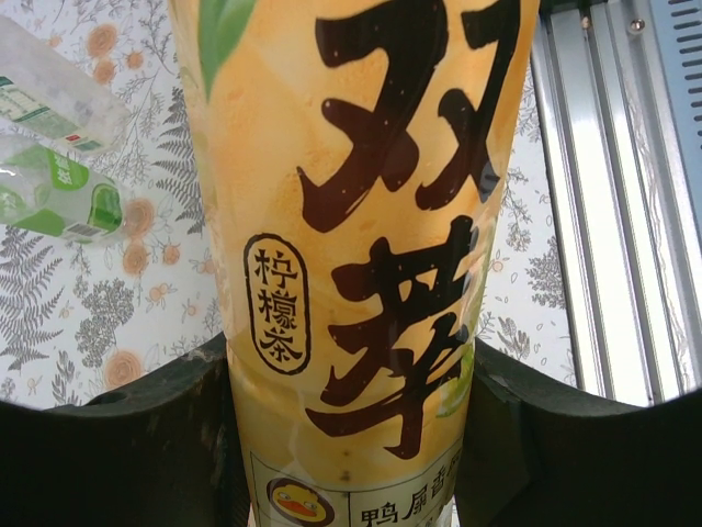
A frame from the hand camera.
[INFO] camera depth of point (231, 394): 9.6 cm
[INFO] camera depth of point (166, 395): 7.7 cm
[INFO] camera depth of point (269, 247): 6.4 cm
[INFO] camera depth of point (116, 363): 39.4 cm
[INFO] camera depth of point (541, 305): 31.7 cm
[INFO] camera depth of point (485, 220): 7.1 cm
